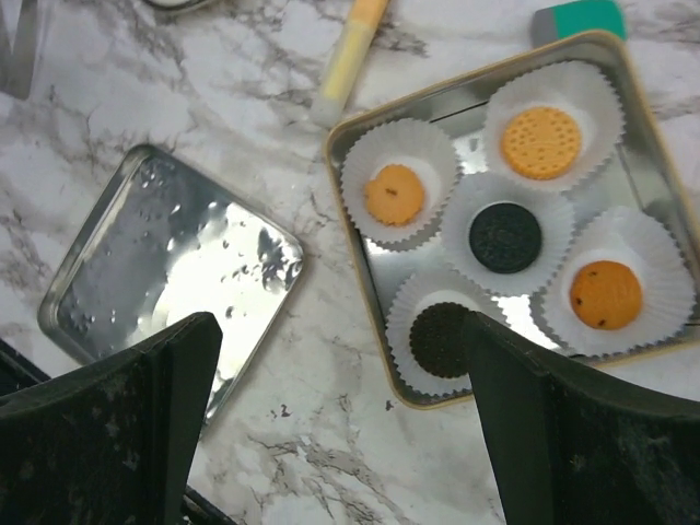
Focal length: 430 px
(1) With x increasing rightward, is the step dx from the image centre to the white paper cup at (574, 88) positive?
Solution: yes
(2) Taking leftward in the camera view as positive, is the sideways position of the white paper cup minus that of the gripper negative or positive?
Solution: negative
(3) From the camera's view, can you rule out the orange cookie at (606, 295) being to the right of the tan cookie at (395, 197)?
Solution: no
(4) If this photo were placed immediately to the right of another photo, would the orange cookie at (606, 295) be closer to the join than to this photo's outer edge?
Solution: no
